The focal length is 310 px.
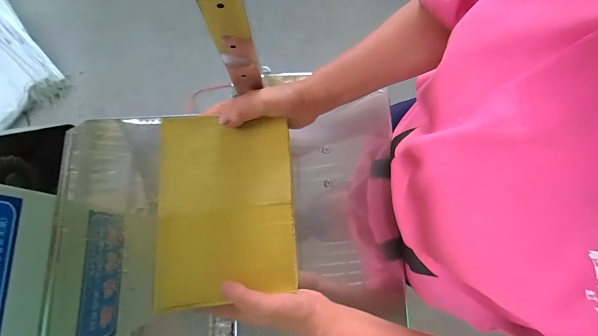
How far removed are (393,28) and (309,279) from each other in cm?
40.1

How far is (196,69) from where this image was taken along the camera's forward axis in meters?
1.443

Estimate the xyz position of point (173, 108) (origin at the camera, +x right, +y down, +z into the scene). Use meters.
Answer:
(-0.599, -0.282, 1.491)

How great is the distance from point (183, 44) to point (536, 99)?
1441mm

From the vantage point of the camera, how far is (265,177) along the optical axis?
0.385 metres

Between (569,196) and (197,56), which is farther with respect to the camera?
(197,56)

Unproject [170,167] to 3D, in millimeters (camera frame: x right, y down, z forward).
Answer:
(-160, -1, 388)

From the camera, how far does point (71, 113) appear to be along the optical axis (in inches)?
51.92

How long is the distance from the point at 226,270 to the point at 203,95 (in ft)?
3.630

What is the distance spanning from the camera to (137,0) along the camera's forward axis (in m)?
1.214

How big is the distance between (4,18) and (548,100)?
182.4 cm

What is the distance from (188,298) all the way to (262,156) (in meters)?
0.183

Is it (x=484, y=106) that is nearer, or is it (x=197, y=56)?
(x=484, y=106)

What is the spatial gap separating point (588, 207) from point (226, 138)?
1.107 ft

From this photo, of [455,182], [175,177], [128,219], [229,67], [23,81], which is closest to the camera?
[455,182]

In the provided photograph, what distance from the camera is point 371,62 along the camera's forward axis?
38.0cm

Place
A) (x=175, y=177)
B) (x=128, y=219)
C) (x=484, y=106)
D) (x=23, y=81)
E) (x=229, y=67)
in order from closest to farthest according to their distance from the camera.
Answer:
(x=484, y=106) → (x=175, y=177) → (x=229, y=67) → (x=128, y=219) → (x=23, y=81)

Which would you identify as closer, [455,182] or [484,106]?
[484,106]

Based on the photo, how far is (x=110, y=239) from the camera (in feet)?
2.022

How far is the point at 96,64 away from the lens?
1297mm

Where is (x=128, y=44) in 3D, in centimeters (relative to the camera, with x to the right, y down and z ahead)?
(-70.8, -51.2, 129.8)

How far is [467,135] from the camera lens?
8.31 inches

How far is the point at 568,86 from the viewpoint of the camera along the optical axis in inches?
6.02
